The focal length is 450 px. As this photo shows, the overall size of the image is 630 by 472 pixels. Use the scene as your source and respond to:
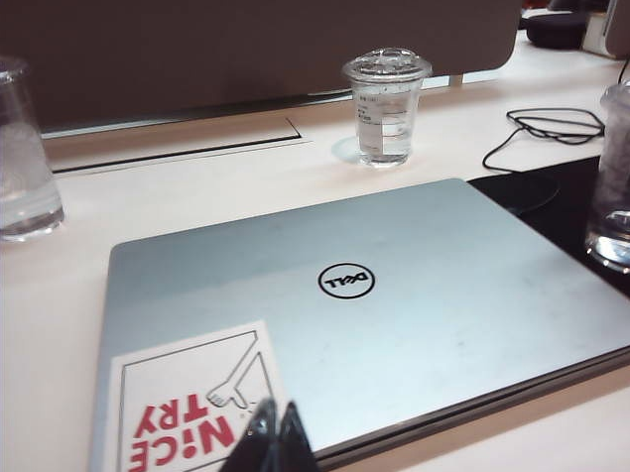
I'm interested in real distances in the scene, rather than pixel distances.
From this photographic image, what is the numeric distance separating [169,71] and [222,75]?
75 millimetres

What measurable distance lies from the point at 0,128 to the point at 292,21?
420 millimetres

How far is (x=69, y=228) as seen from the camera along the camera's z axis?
44.1 cm

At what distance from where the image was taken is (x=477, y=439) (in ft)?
0.769

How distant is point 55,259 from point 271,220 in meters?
0.191

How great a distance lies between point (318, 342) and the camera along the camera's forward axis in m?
0.272

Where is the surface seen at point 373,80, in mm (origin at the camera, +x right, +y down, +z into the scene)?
(60, -160, 464)

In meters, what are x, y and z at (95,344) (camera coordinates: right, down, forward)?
(-0.148, 0.073, 0.308)

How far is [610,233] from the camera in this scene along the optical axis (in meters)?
0.333

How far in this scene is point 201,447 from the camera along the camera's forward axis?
22.0 centimetres

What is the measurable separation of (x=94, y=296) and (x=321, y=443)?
22.4cm

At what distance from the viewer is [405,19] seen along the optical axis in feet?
2.284

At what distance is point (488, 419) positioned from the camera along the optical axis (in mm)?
243

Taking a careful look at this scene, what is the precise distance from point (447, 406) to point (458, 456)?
0.025m

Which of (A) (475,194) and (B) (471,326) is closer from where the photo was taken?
(B) (471,326)

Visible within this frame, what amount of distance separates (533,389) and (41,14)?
668 mm

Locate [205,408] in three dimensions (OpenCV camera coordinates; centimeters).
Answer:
(-5.7, 9.1, 23.9)

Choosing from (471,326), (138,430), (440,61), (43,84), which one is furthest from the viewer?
(440,61)

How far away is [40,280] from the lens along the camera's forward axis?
0.373 meters

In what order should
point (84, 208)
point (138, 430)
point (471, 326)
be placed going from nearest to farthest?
point (138, 430) → point (471, 326) → point (84, 208)

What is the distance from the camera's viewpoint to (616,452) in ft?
0.735

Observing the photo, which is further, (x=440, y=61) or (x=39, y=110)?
(x=440, y=61)
